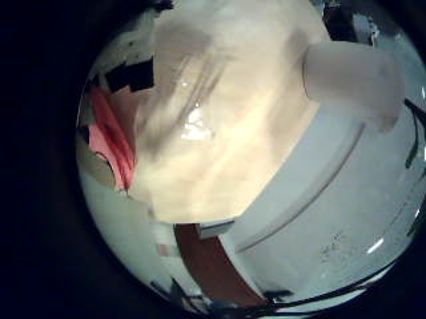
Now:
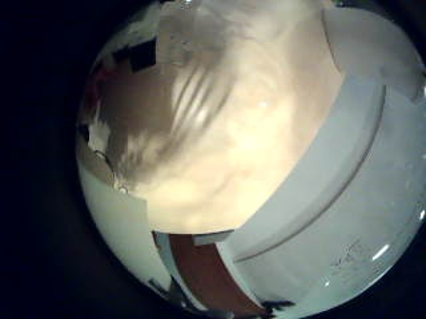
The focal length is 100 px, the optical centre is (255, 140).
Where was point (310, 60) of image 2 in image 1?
[284, 110]
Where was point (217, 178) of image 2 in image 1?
[228, 183]
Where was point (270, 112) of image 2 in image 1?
[256, 148]
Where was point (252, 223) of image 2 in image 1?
[250, 215]
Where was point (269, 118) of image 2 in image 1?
[256, 151]
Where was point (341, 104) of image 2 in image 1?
[328, 110]
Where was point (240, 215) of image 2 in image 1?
[240, 205]
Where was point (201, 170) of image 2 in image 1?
[220, 180]
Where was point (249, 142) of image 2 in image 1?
[245, 164]
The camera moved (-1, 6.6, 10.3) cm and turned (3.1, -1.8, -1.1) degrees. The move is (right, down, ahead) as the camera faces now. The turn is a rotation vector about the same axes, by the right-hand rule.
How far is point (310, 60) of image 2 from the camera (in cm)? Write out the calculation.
Same point in image 1: (284, 110)
Lens distortion: too large to triangulate
Depth ~ 11.1 cm
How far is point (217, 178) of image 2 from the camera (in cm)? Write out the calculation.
Same point in image 1: (228, 183)
Lens distortion: small
With the camera's turn undone = (228, 183) rotated by (-3.1, 1.8, 1.1) degrees = (230, 189)
Parallax in x = 230 - 217 = 13 px
Pixels from centre = 230 - 255 = -25 px
Depth = (focal length * move right - pixels from centre * move ahead) / parallax = (100 * (-1) - (-25) * 10.3) / 13 = (-100 - (-257.5)) / 13 = 157.5 / 13 = 12.1 cm
